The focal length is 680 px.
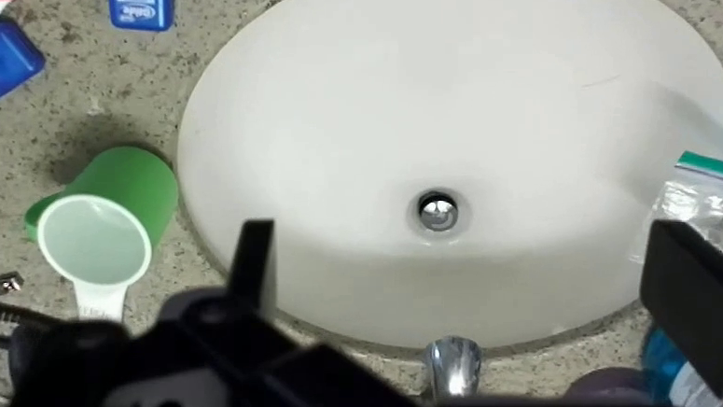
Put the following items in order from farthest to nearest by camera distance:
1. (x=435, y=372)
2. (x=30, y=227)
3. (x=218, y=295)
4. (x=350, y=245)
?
(x=350, y=245)
(x=435, y=372)
(x=30, y=227)
(x=218, y=295)

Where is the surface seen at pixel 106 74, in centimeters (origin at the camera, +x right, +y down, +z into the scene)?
(-18.4, -9.3, 48.1)

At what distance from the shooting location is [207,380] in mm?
111

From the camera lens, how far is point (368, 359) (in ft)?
2.004

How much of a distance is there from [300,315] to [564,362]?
230mm

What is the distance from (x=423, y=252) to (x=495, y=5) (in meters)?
0.211

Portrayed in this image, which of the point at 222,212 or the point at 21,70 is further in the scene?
the point at 222,212

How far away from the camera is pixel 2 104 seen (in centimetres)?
49.5

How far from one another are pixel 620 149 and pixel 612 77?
0.193ft

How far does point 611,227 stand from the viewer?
544mm

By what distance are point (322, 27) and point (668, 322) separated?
1.168ft

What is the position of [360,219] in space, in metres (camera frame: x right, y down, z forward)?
(-0.001, 0.013, 0.552)

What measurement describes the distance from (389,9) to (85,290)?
0.338m

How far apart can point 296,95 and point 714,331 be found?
38.7 centimetres

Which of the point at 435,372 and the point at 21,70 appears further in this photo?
the point at 435,372

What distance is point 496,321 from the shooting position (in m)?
0.599

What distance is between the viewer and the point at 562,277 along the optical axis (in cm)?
57.2

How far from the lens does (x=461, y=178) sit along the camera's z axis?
52.8 centimetres

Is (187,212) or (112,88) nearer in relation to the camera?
(112,88)

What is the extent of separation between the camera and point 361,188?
53.5cm

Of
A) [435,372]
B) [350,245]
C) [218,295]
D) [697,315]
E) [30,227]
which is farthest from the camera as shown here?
[350,245]

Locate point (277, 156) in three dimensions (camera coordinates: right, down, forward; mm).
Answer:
(-65, -36, 520)

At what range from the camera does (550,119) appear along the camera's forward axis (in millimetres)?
498
